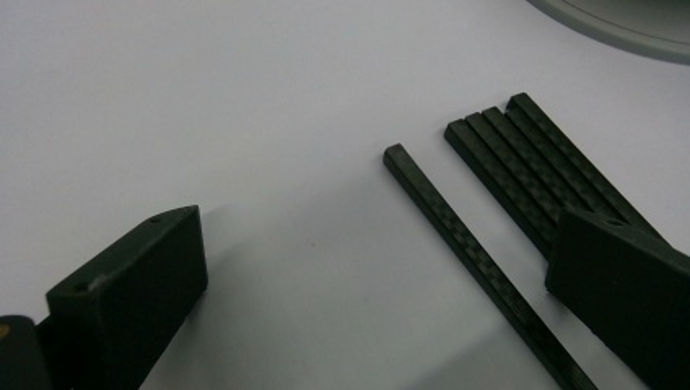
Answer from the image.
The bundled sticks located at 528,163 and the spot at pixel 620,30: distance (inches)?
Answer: 3.1 in
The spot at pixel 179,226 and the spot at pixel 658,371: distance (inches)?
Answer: 3.7 in
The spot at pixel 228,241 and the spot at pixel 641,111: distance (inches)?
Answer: 5.7 in
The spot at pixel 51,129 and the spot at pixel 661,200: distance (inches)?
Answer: 7.9 in
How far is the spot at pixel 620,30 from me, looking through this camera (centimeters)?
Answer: 13.5 cm
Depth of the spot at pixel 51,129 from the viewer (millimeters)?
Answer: 120 mm
